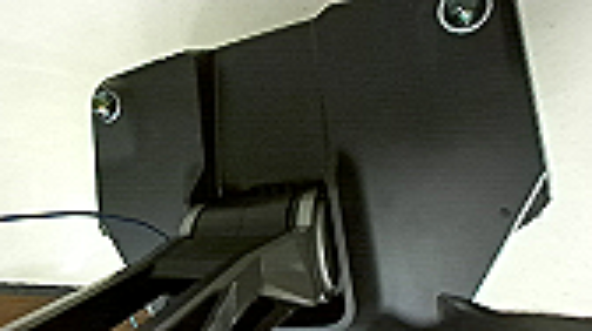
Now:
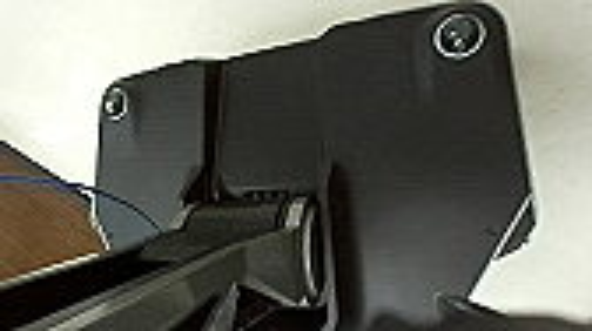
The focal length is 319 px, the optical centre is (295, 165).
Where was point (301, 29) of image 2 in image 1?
[291, 8]
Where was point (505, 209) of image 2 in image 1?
[520, 186]
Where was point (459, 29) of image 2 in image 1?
[464, 2]
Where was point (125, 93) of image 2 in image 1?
[114, 94]
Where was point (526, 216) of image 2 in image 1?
[544, 191]
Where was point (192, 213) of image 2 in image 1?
[198, 217]
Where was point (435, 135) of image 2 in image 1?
[443, 116]
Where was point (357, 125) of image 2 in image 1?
[361, 110]
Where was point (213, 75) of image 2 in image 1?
[205, 66]
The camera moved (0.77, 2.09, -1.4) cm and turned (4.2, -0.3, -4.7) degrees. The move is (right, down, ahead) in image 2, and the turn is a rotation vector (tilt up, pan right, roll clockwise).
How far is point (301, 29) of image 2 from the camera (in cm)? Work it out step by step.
Same point in image 1: (291, 8)
Lens distortion: small
With the camera's turn undone = (291, 8) rotated by (-4.2, 0.3, 4.7) degrees = (304, 36)
Parallax in y = 36 - 29 = 7 px, too small to triangulate
Depth by eye: about 75.4 cm
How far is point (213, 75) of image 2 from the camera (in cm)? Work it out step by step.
Same point in image 1: (205, 66)
Lens distortion: small
With the camera's turn undone = (205, 66) rotated by (-4.2, 0.3, 4.7) degrees = (216, 84)
Parallax in y = 84 - 75 = 9 px, too small to triangulate
Depth by eye: about 53.4 cm
